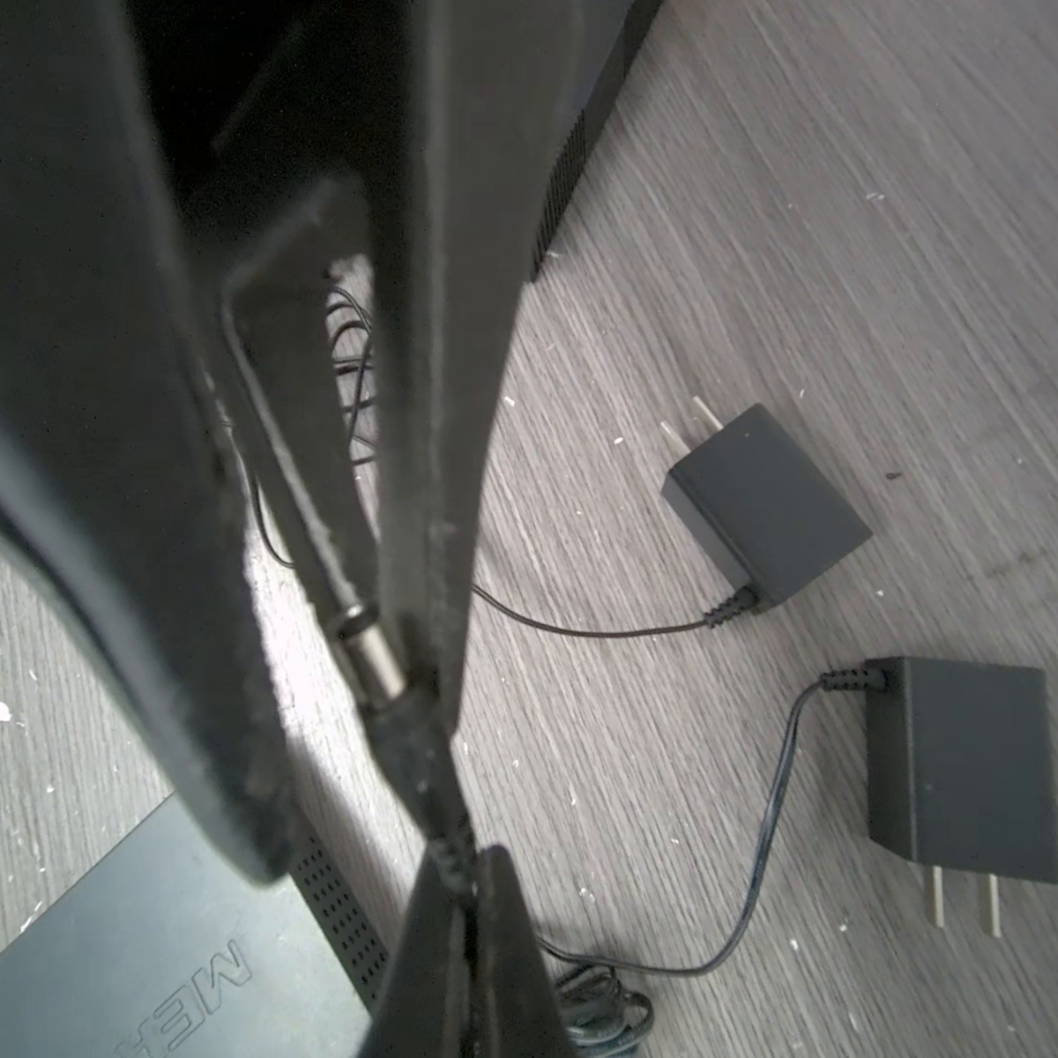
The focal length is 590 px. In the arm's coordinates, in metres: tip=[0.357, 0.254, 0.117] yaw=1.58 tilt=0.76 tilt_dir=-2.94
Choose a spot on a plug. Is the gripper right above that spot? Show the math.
Plug: at (771, 519)
Spot straight below the gripper: (484, 873)
Offset right in the picture: about 0.072 m
Offset up in the picture: about 0.074 m
Picture right, in the arm's axes = (cos(yaw), sin(yaw)) = (cos(1.58), sin(1.58)) = (-0.009, 1.000)
Picture up, in the arm's axes = (-sin(yaw), cos(yaw)) = (-1.000, -0.009)
Move = offset right * picture right + offset up * picture up = 0.072 * (-0.009, 1.000) + 0.074 * (-1.000, -0.009) = (-0.075, 0.071) m
Goal = tip + move = (0.357, 0.254) + (-0.075, 0.071) = (0.282, 0.325) m
Length of the move = sqrt((-0.075)^2 + 0.071^2) = 0.103 m
Lined up (within 0.02 m)? 0.103 >= 0.02, so no
